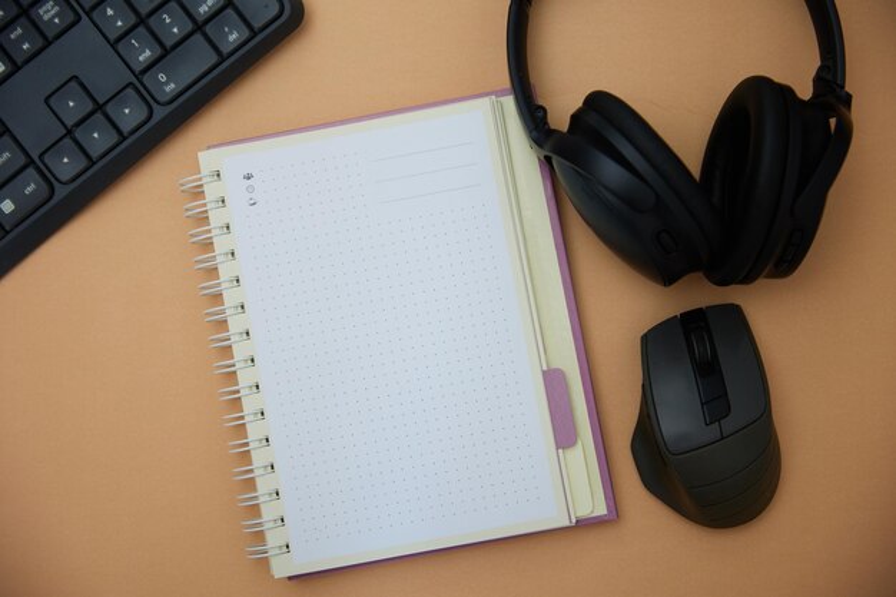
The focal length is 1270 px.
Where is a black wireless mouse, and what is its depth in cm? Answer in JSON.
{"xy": [706, 420], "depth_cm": 59.6}
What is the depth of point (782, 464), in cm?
62.2
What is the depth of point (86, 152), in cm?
62.6
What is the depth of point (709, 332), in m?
0.607
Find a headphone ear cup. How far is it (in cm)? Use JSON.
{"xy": [753, 176], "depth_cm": 55.8}
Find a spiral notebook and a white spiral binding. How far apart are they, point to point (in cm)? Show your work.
Spiral notebook: pixel (397, 338), depth ≈ 62.7 cm
White spiral binding: pixel (238, 362), depth ≈ 63.3 cm
Gap in the image plane ≈ 8.0 cm
Depth gap = 63.3 - 62.7 = 0.6 cm
Straight-line distance = √(gap in the image plane² + depth gap²) = √(8.0² + 0.6²) = 8.0 cm
